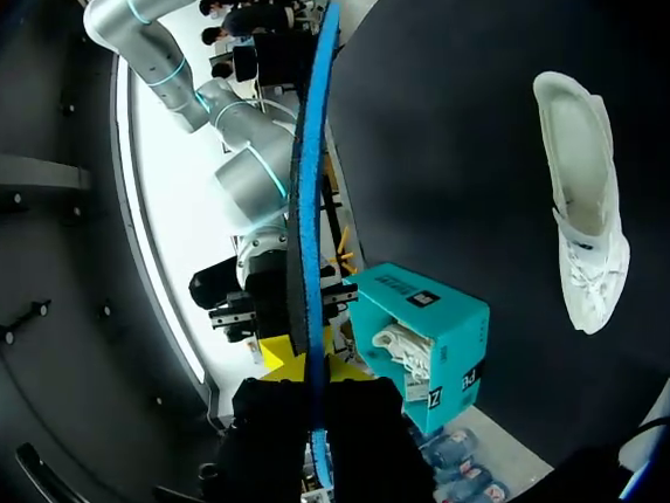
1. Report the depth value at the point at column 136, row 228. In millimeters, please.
About 2185 mm.
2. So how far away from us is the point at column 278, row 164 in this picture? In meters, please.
About 0.293 m.
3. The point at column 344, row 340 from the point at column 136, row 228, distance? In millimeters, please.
About 3308 mm.
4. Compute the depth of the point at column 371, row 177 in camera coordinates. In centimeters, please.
About 69.6 cm.
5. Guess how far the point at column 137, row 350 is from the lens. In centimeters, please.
About 233.7 cm.
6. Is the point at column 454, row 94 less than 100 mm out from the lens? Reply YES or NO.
NO.
